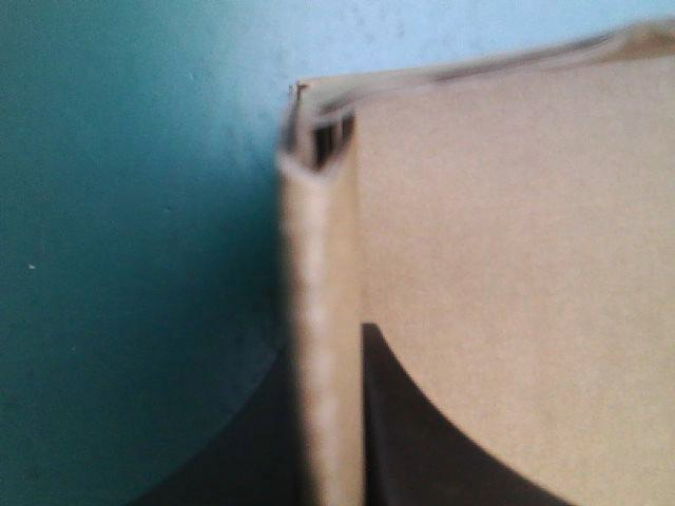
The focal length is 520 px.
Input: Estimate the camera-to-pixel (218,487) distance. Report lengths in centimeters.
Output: Looks like 6.1 cm.
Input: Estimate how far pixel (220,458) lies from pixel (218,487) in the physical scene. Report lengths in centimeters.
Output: About 0.8 cm, straight-line.
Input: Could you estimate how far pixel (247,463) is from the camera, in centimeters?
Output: Roughly 6.7 cm from the viewpoint.
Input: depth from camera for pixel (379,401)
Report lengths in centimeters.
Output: 8.4 cm, roughly.
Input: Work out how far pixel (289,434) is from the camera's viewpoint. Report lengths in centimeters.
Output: About 7.5 cm.
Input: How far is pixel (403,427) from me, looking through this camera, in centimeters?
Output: Pixel (403,427) sits about 7.6 cm away.
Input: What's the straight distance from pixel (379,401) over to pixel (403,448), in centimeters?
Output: It comes to 1.4 cm.
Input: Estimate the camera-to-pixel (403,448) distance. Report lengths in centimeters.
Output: Depth: 7.0 cm.
